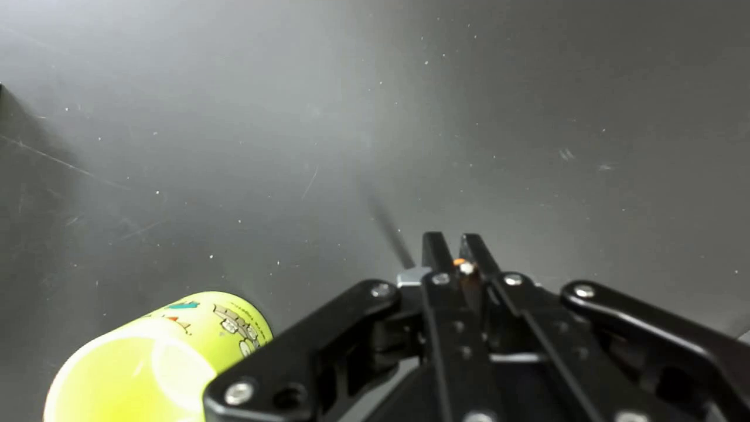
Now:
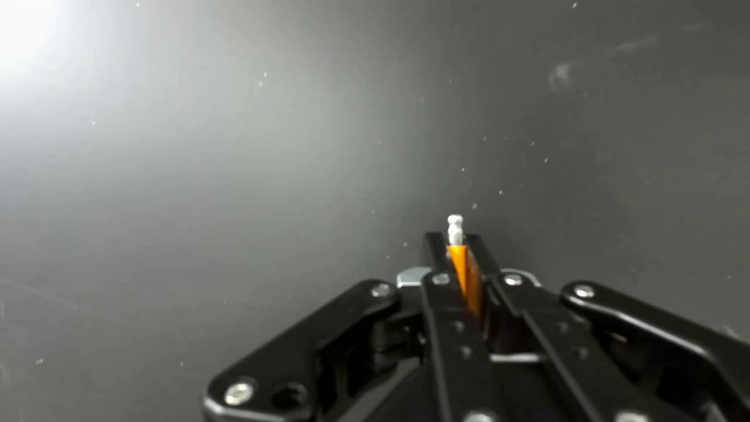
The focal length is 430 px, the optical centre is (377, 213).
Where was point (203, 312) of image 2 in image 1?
[254, 112]
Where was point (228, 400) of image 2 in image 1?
on the gripper
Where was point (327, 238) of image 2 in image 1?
[333, 74]
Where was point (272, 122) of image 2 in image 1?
out of view
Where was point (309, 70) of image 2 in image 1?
out of view
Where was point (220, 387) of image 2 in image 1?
on the gripper
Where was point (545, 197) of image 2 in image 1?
[472, 61]
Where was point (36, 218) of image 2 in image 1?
[150, 44]
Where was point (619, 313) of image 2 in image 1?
on the gripper
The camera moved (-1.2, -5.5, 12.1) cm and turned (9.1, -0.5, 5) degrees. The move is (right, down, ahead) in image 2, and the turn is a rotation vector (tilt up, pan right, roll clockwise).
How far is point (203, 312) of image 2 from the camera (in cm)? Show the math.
In image 1: (254, 112)
Lens distortion: small
Without the rotation = (254, 112) rotated by (-9.1, 0.5, -5) degrees = (256, 193)
Parallax in y = 193 - 312 = -119 px
Pixels from centre = 193 - 213 = -20 px
Depth = (focal length * move down - pixels from centre * move ahead) / parallax = (430 * (-5.5) - (-20) * 12.1) / (-119) = (-2365 - (-242)) / (-119) = -2123 / (-119) = 17.8 cm
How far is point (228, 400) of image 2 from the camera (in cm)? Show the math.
In image 1: it moves with the camera, so can't triangulate
Depth ≈ 8.2 cm
